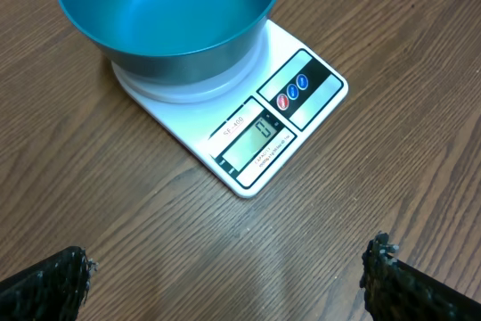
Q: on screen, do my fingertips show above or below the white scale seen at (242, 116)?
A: In the photo, the fingertips are below the white scale seen at (242, 116).
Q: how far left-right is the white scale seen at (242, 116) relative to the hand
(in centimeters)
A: With respect to the gripper tips, the lateral displacement of the white scale seen at (242, 116) is 1.2 cm to the right.
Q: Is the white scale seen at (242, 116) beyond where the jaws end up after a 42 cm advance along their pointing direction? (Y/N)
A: N
